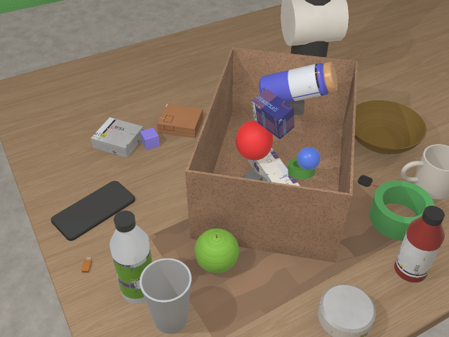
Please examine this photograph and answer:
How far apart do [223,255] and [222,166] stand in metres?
0.270

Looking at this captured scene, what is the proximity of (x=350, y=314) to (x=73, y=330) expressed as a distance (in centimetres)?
42.8

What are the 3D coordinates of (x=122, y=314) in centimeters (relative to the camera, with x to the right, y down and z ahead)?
(-16.3, 23.2, 82.7)

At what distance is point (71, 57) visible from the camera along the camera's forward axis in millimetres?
2816

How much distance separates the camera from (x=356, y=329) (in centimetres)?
77.0

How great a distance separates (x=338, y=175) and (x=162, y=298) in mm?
444

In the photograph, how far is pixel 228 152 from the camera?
1.099 meters

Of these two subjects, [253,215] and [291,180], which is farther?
[291,180]

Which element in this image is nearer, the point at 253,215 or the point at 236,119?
the point at 253,215

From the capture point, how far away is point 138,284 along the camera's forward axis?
805 mm

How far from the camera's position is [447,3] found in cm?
159.1

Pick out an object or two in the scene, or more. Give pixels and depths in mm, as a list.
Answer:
- bottle [130,255]: 754 mm
- phone [92,210]: 975 mm

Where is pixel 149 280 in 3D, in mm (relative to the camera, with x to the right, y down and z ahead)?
(-112, 168, 776)

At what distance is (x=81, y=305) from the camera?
839 mm

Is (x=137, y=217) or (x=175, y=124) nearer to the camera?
(x=137, y=217)

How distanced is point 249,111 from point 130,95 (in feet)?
0.962

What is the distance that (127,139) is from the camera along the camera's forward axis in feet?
3.575

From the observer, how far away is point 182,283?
2.597 ft
